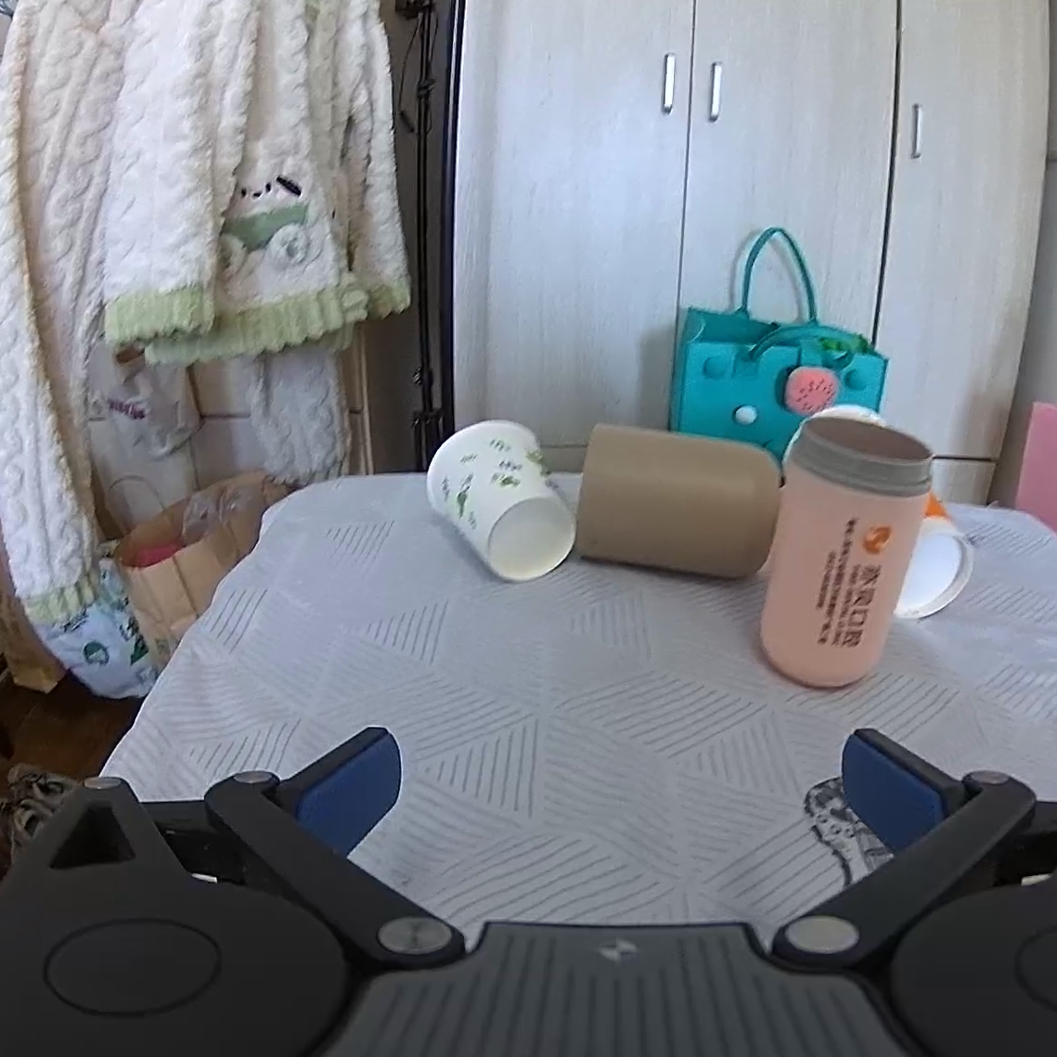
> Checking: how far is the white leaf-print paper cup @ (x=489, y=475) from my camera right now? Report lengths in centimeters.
Somewhere near 36.1 centimeters.
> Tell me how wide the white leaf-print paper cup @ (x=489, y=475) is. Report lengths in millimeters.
It measures about 58 millimeters.
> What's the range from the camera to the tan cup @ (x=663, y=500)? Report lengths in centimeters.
That's 35.3 centimeters.
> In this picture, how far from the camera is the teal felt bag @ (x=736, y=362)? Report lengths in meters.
0.856 meters, roughly.
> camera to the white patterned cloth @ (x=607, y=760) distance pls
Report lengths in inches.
10.1 inches, roughly.
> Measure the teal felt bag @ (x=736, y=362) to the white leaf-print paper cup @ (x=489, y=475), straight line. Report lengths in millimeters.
I get 587 millimeters.
